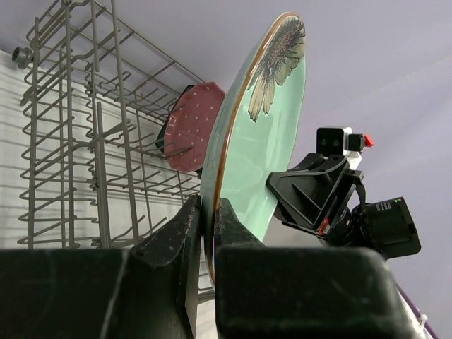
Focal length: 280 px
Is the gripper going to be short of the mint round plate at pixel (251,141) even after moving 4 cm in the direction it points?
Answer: yes
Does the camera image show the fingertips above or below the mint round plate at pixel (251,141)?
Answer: below
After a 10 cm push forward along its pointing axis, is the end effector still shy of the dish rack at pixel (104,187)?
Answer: no
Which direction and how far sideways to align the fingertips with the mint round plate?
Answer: right: 2.9 cm
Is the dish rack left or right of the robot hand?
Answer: left
